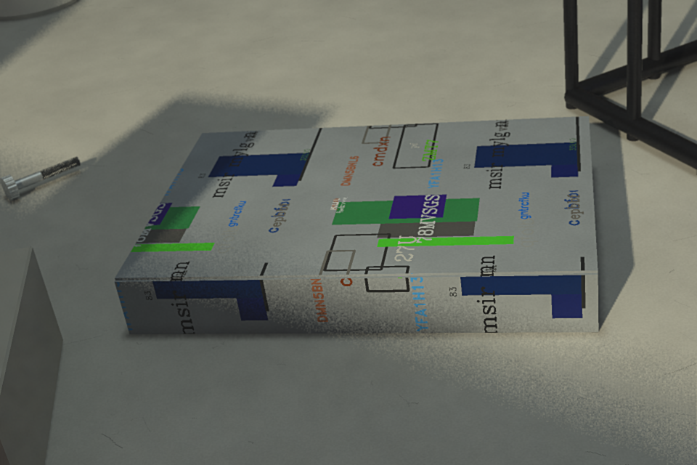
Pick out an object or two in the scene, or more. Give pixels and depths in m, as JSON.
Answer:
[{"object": "bolt", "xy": [35, 177], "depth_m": 0.524}]

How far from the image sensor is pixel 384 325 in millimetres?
391

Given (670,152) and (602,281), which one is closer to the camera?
(602,281)

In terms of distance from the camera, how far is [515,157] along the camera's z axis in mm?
441

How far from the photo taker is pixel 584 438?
334 mm

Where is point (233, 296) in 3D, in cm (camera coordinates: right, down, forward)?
(-4.2, 2.3, 39.5)

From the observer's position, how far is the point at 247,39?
0.668 m

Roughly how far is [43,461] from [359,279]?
12.2 cm

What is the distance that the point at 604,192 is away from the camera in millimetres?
457

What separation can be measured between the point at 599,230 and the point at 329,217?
0.109 meters

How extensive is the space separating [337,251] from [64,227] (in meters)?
0.157

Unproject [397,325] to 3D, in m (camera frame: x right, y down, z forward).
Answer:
(0.018, 0.034, 0.390)

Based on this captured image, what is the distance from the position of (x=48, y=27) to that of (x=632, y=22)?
0.430m

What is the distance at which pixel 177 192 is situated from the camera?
0.452 meters

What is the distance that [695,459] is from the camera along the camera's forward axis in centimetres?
32.0

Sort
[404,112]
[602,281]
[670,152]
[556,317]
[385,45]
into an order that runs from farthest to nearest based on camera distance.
[385,45]
[404,112]
[670,152]
[602,281]
[556,317]

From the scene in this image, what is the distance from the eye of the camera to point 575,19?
505 millimetres

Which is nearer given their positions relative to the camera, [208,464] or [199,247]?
[208,464]
